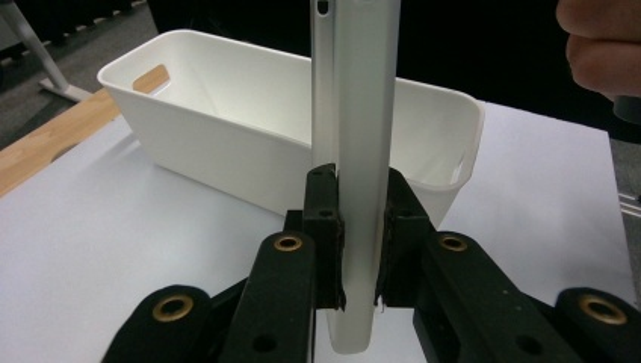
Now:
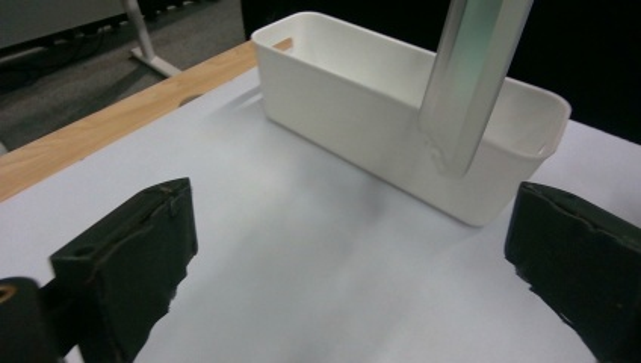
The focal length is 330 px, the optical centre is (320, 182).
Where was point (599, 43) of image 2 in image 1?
[513, 13]
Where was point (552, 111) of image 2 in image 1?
[466, 114]
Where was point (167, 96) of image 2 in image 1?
[37, 150]
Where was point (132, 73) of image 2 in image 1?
[45, 108]
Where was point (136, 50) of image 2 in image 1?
[46, 82]
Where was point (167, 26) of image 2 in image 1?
[79, 49]
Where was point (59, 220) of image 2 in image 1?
out of view
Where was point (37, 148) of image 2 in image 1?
out of view
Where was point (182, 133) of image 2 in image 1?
[45, 204]
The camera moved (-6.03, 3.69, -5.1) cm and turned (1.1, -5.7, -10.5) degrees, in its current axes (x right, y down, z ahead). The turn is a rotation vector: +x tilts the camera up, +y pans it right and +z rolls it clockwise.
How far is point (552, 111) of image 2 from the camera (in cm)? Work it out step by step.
Match in image 1: (466, 114)
Lens distortion: small
Corrected for the turn = (466, 114) rotated by (-1.1, 5.7, 10.5) degrees = (517, 149)
Disparity in y = 149 − 111 = 38 px
Pixels from centre = 149 − 182 = -33 px
Depth = (focal length × move down − pixels from centre × move ahead) ÷ disparity = (330 × 3.69 − (-33) × (-5.1)) ÷ 38 = (1217.7 − 168.3) ÷ 38 = 1049.4 ÷ 38 = 27.6 cm
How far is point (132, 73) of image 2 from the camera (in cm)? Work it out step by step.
Match in image 1: (45, 108)
Lens distortion: small
Corrected for the turn = (45, 108) rotated by (-1.1, 5.7, 10.5) degrees = (113, 77)
Disparity in x = 113 − 132 = -19 px
Pixels from centre = 113 − 320 = -207 px
Depth = (focal length × move right − pixels from centre × move ahead) ÷ disparity = (330 × (-6.03) − (-207) × (-5.1)) ÷ (-19) = (-1989.9 − 1055.7) ÷ (-19) = -3045.6 ÷ (-19) = 160.3 cm
